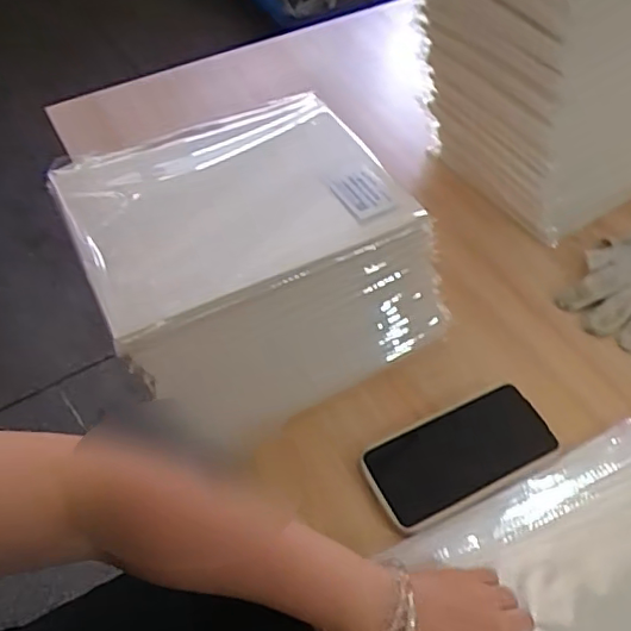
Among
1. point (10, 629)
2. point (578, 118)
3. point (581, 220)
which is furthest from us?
point (581, 220)

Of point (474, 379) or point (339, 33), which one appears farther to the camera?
point (339, 33)

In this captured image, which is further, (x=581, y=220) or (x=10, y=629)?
(x=581, y=220)

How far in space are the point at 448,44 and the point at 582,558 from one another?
50.0 centimetres

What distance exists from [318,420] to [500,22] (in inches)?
15.55

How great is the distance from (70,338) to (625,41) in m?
1.41

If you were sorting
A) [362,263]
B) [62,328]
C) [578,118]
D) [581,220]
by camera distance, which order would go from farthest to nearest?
[62,328] > [581,220] > [578,118] > [362,263]

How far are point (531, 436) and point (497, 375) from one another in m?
0.07

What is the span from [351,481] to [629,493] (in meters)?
0.23

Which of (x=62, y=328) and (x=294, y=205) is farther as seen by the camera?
(x=62, y=328)

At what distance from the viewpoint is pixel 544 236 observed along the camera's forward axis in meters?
0.71

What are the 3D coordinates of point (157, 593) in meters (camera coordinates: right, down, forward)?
(-0.142, 0.251, 0.602)

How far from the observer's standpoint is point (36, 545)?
395mm

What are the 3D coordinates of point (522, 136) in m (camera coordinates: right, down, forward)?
(0.205, -0.177, 0.661)

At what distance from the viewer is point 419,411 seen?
0.59 m

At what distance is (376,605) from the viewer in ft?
1.30

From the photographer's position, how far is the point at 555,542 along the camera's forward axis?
529mm

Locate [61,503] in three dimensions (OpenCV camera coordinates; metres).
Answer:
(-0.148, 0.109, 0.388)

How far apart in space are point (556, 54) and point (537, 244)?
0.20 meters

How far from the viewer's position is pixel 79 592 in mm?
583

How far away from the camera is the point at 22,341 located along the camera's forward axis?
5.330ft

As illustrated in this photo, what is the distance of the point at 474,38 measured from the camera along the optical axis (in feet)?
2.12

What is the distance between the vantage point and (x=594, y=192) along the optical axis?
2.339 feet
